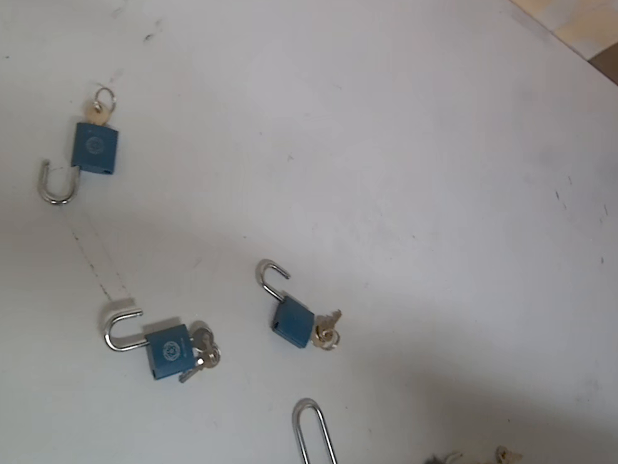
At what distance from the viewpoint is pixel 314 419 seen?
11.26 inches

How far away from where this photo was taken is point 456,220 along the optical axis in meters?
0.426

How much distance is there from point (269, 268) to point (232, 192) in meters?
0.056

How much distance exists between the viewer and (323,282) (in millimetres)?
316

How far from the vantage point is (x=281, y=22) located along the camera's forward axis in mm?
350

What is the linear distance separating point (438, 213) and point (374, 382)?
16.1 centimetres

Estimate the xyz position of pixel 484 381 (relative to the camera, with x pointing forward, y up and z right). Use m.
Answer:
(0.397, -0.120, 0.142)

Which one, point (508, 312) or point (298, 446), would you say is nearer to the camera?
point (298, 446)

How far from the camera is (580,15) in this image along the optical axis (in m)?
0.649

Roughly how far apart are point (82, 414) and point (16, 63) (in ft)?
0.627

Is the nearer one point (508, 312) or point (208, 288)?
point (208, 288)

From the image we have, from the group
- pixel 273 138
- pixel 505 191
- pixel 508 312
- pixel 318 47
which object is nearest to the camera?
pixel 273 138

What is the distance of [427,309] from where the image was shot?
14.75 inches

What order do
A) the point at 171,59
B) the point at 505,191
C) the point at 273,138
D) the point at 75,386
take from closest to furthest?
the point at 75,386 < the point at 171,59 < the point at 273,138 < the point at 505,191

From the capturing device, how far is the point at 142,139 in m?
0.253

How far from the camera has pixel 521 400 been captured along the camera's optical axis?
1.379 ft

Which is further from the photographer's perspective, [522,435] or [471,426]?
[522,435]

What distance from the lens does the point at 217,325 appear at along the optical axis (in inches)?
10.13

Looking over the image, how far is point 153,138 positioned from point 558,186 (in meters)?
0.469

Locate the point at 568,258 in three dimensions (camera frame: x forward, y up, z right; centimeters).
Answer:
(52.4, -2.9, 26.5)

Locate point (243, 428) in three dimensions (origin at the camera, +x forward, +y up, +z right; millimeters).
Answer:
(253, -114, -42)

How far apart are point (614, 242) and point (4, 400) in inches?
25.69

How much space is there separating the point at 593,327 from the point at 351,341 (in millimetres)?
328
